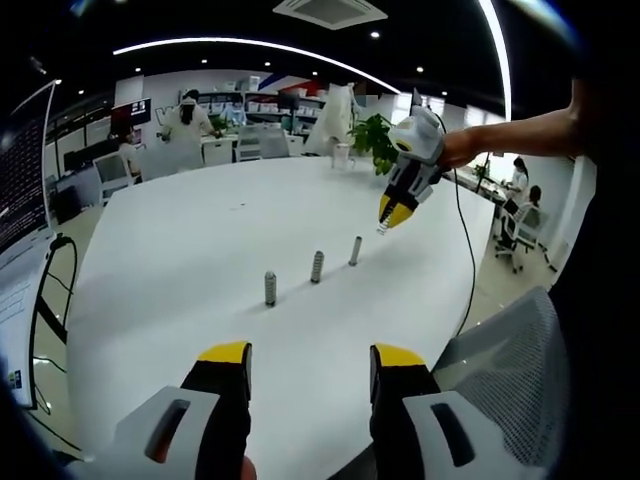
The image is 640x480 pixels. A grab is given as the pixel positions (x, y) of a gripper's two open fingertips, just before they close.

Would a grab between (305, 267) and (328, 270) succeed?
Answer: Yes

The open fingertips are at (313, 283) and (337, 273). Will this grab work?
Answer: No

